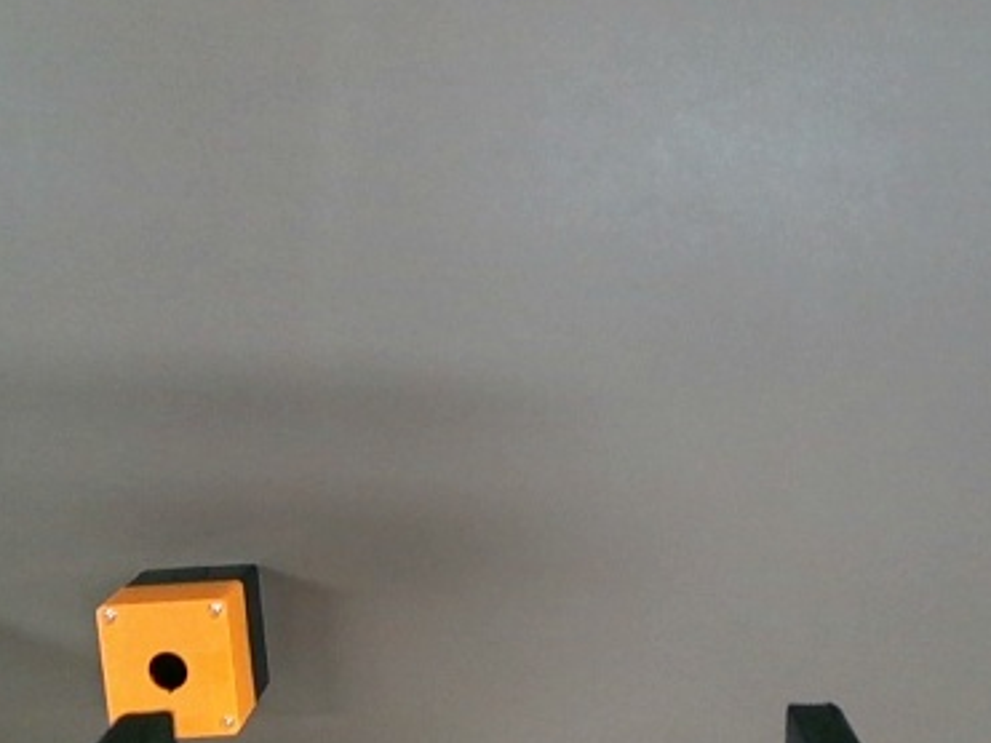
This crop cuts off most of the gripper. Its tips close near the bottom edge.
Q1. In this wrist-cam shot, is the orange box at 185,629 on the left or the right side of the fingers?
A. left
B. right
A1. A

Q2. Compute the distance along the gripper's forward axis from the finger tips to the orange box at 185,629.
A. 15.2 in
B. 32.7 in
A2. A

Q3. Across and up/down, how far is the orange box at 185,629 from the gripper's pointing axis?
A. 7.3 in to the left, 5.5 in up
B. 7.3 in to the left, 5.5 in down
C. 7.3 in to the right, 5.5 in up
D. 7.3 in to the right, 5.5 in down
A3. B

